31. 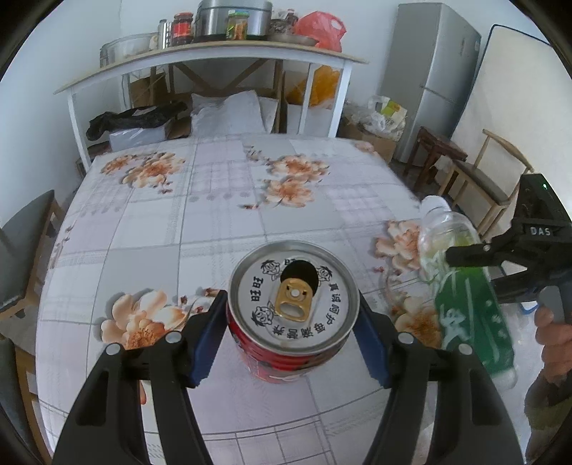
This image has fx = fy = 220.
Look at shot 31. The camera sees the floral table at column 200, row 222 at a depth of 10.2 inches.
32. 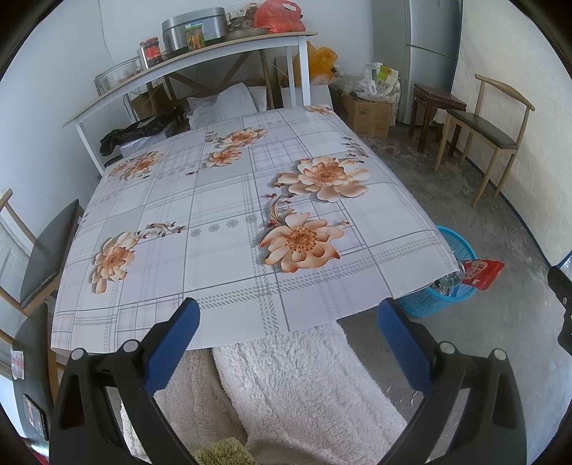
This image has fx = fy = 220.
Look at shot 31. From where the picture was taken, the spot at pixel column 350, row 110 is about 56.0 inches away.
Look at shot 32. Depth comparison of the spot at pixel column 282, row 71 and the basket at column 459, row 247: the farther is the spot at pixel column 282, row 71.
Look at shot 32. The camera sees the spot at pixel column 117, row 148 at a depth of 41.8 inches.
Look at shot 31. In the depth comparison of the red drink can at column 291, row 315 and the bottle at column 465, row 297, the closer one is the red drink can.
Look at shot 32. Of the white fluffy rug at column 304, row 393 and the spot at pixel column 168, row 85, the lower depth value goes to the white fluffy rug at column 304, row 393.
